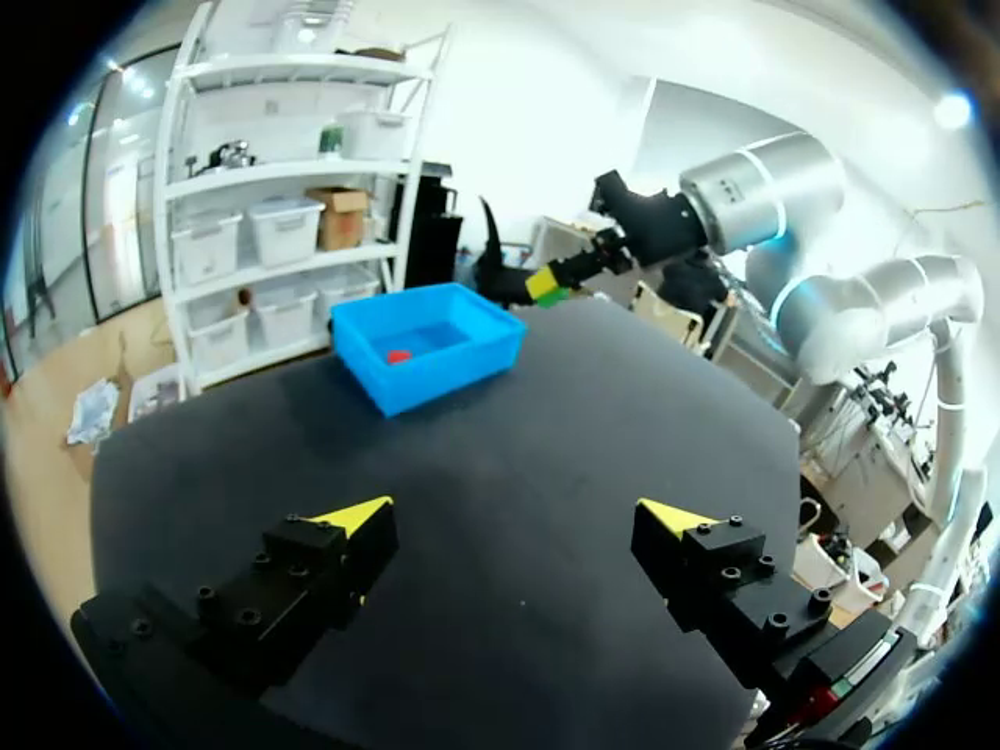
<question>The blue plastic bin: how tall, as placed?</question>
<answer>Its top is 0.071 metres up.</answer>
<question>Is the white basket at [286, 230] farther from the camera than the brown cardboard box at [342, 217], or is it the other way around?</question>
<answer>I think the brown cardboard box.</answer>
